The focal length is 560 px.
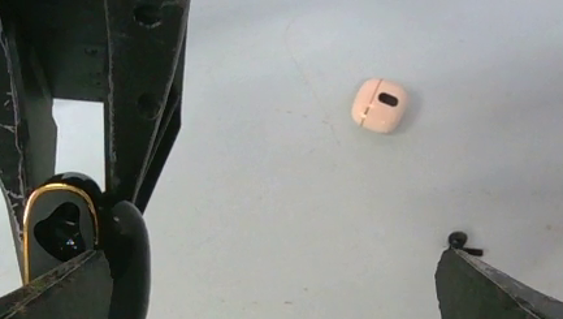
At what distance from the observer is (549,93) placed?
557 millimetres

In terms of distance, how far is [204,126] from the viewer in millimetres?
512

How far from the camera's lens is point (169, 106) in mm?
187

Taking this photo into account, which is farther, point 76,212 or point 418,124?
point 418,124

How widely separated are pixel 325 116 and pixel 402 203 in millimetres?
110

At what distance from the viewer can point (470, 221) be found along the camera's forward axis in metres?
0.474

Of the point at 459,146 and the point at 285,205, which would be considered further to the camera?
the point at 459,146

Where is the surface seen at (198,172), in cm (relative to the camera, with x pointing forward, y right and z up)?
(48.6, -7.2, -1.2)

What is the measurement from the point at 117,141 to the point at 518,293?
0.125 m

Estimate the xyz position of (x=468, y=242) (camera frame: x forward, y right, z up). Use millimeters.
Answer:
(464, 156, -70)

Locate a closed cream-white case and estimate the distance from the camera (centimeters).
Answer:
[380, 104], 50.7 centimeters

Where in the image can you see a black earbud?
[459, 238]

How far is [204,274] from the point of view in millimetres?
437

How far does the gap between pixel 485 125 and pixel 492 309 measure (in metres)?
0.450

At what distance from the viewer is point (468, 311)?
125mm

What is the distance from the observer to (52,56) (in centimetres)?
17.6

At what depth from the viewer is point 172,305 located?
1.382ft

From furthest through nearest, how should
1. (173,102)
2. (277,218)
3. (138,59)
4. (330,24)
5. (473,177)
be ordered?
(330,24) → (473,177) → (277,218) → (173,102) → (138,59)

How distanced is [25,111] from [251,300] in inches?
11.41
